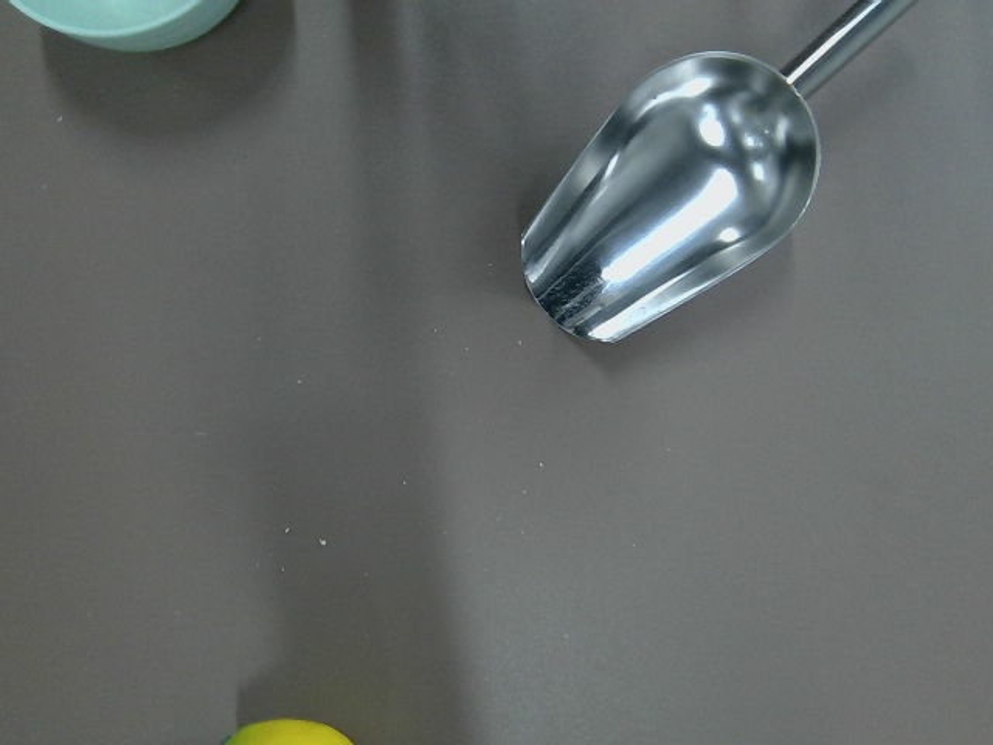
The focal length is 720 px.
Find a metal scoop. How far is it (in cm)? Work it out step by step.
Location: (698, 174)
Opposite edges: (642, 82), (799, 216)
Span in pixels = sqrt((799 - 642)^2 + (216 - 82)^2) = 206 px
True span: about 9.4 cm
Distance from the camera = focal length * true span / span in pixels = 720 * 9.4 / 206 = 32.9 cm
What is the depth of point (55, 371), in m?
0.370
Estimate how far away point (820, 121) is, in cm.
36.4
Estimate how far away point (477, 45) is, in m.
0.371
